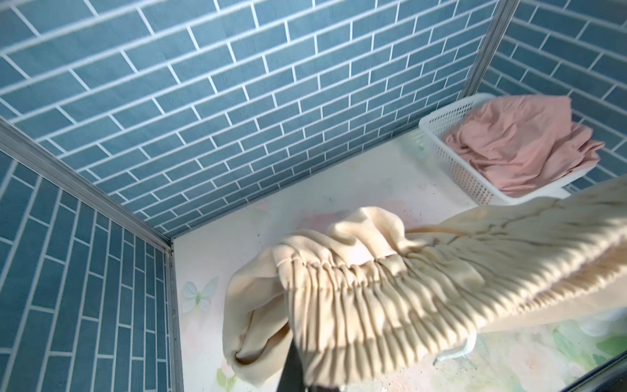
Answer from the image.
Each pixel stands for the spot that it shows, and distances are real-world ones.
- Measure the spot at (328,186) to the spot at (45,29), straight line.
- about 654 mm
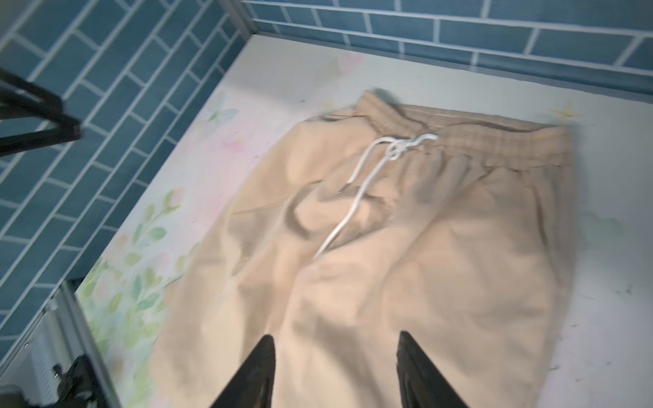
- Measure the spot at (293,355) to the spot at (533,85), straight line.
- about 454 mm
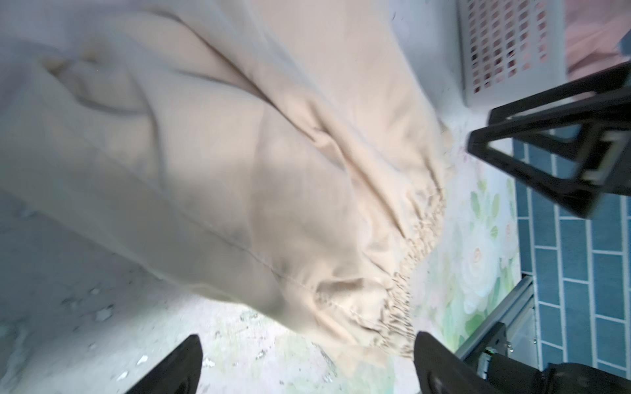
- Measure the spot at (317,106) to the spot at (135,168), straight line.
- about 106 mm
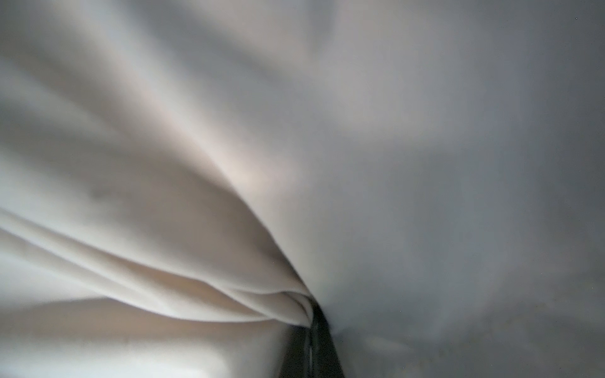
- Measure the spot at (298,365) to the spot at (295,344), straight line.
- about 9 mm
